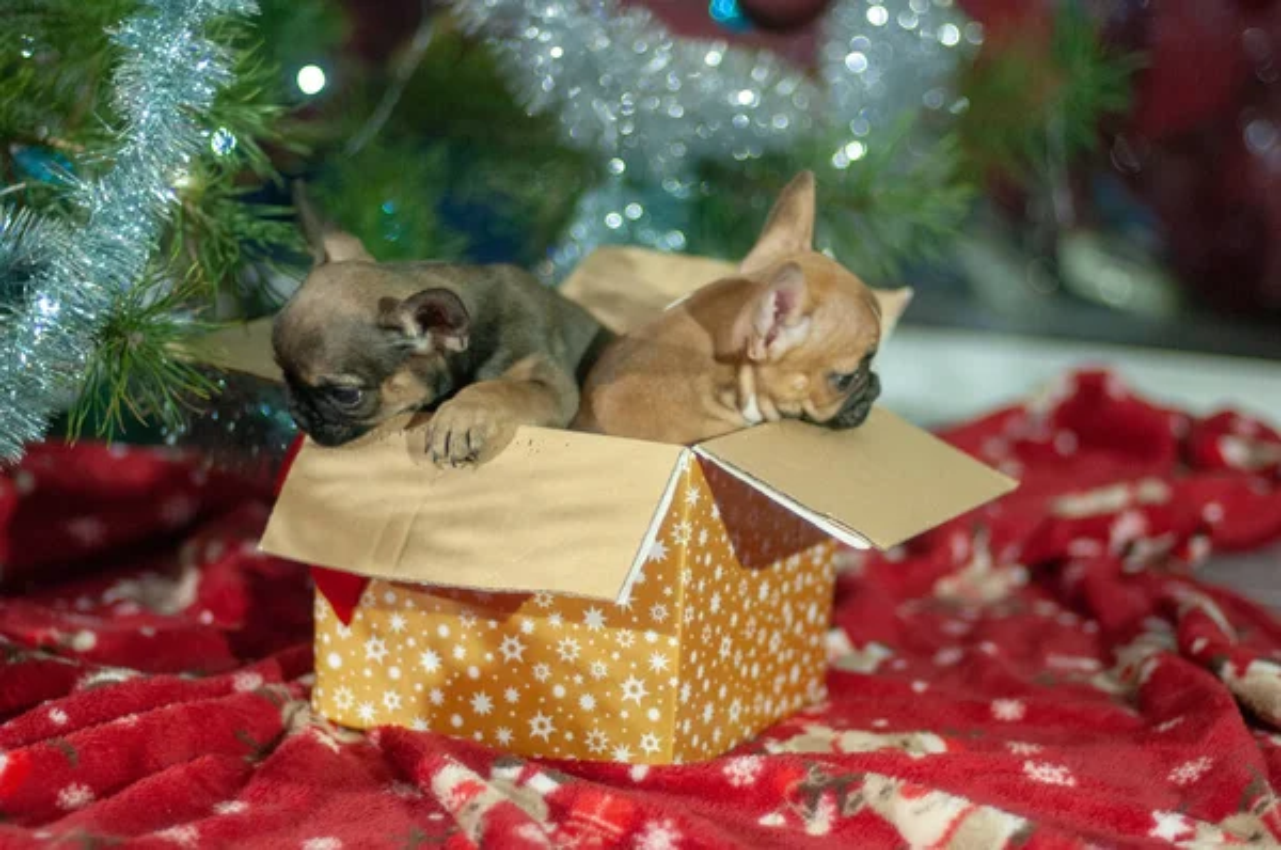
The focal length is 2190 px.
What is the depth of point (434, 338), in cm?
126.1
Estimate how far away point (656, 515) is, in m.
1.186
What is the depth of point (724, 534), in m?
1.264
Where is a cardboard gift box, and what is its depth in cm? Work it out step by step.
Pixel: (598, 562)
Opposite edges: (317, 601), (1008, 485)
Apparent size = sqrt((1008 - 317)^2 + (601 - 485)^2) = 701 px
True size ≈ 40.1 cm
Depth = focal length * true size / apparent size = 2190 * 40.1 / 701 = 125.3 cm
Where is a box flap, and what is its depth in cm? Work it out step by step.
Pixel: (477, 511)
Opposite edges: (272, 515), (665, 507)
Apparent size = sqrt((665 - 272)^2 + (515 - 507)^2) = 393 px
True size ≈ 21.7 cm
Depth = focal length * true size / apparent size = 2190 * 21.7 / 393 = 120.9 cm
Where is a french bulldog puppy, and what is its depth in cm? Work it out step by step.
Pixel: (430, 349)
Opposite edges: (272, 336), (583, 366)
Apparent size = sqrt((583 - 272)^2 + (366 - 336)^2) = 312 px
True size ≈ 18.1 cm
Depth = focal length * true size / apparent size = 2190 * 18.1 / 312 = 127.0 cm
